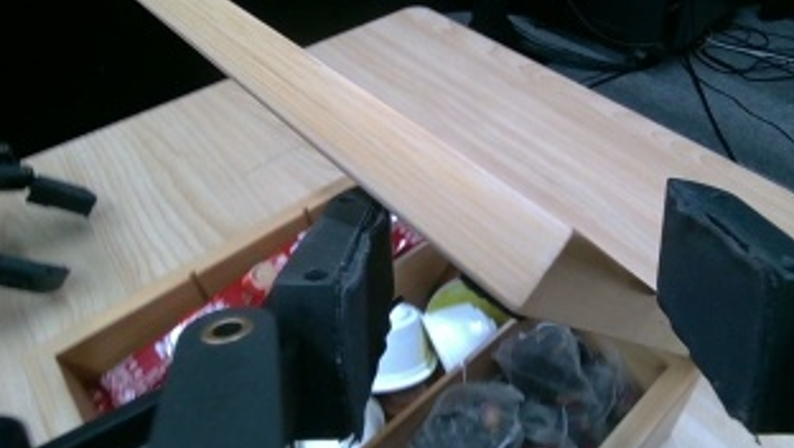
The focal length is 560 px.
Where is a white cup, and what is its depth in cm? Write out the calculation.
Pixel: (408, 362)
Opposite edges: (401, 389), (419, 315)
Span in the image = √((419 - 401)² + (389 - 315)²) = 76 px
Real span ≈ 3.6 cm
Depth = focal length · real span / span in the image = 560 · 3.6 / 76 = 26.5 cm
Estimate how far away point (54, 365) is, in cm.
25.6
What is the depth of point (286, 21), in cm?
136.4
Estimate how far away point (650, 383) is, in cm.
27.0
